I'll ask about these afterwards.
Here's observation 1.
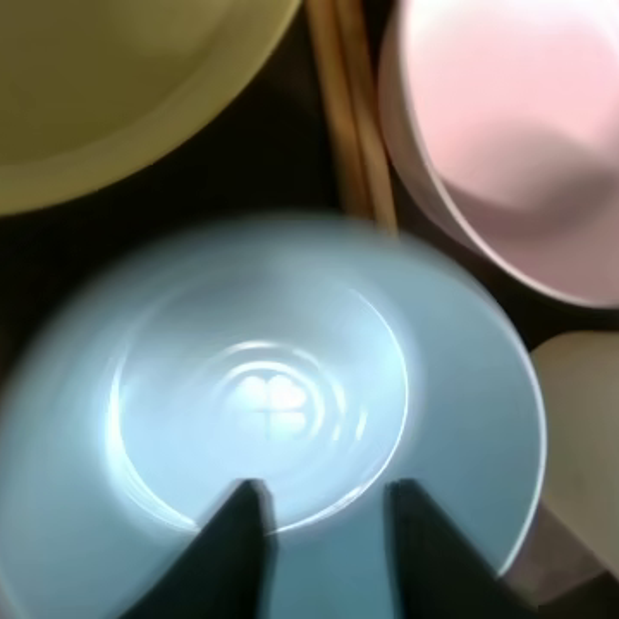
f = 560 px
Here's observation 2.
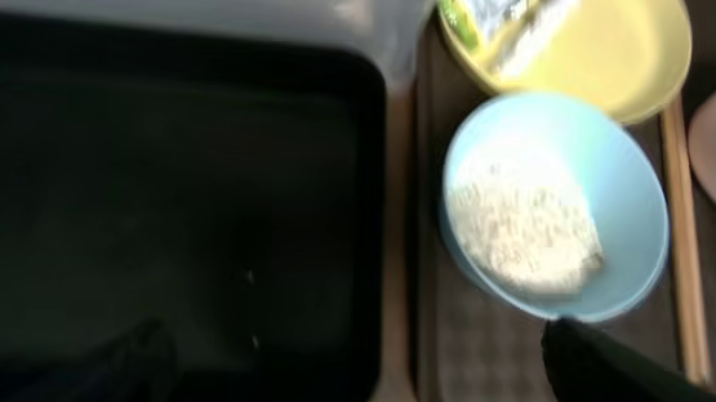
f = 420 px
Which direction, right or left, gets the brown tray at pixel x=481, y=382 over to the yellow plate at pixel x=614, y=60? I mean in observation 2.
right

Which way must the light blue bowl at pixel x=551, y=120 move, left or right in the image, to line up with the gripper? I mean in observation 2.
left

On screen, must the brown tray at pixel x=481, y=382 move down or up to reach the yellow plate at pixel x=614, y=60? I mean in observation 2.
up

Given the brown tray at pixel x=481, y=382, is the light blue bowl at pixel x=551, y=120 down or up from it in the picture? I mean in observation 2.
up

